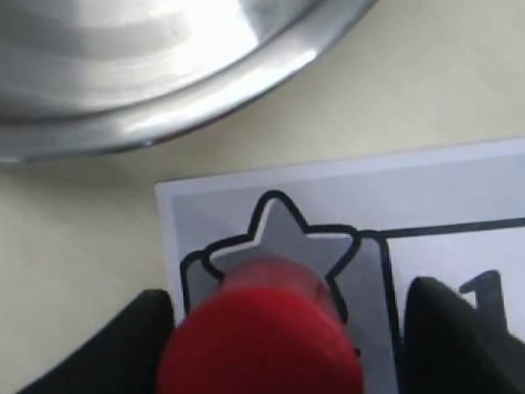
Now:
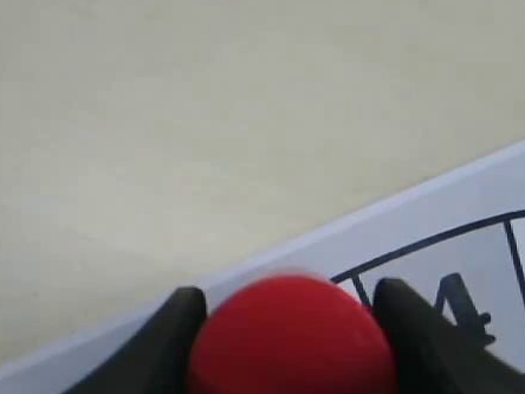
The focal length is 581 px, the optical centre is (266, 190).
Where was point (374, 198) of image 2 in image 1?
out of view
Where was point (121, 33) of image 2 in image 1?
out of view
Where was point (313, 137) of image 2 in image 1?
out of view
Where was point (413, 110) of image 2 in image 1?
out of view
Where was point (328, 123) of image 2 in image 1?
out of view
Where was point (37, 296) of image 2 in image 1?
out of view
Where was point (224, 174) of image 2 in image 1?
out of view
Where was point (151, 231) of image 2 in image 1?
out of view
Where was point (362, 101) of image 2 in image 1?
out of view
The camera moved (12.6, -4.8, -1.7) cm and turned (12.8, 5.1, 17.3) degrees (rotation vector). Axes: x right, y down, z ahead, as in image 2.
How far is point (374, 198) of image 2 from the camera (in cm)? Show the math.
Same point in image 1: out of view, so can't triangulate
Depth ≈ 18.4 cm
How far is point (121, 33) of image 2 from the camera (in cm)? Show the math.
Same point in image 1: out of view, so can't triangulate
Depth ≈ 19.8 cm
